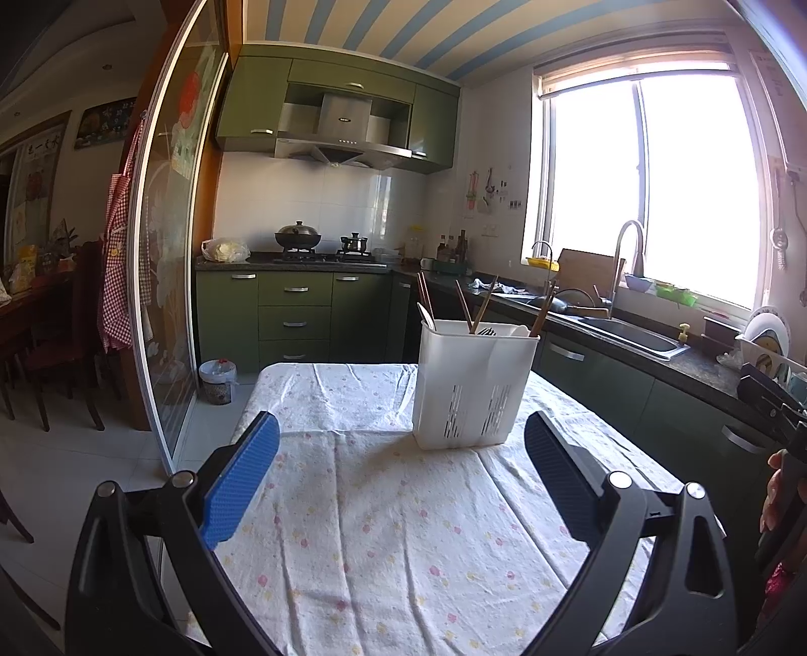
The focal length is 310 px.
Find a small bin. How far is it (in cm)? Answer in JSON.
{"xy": [472, 379], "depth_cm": 35.5}
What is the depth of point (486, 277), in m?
1.99
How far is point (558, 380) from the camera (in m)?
0.88
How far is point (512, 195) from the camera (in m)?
1.75
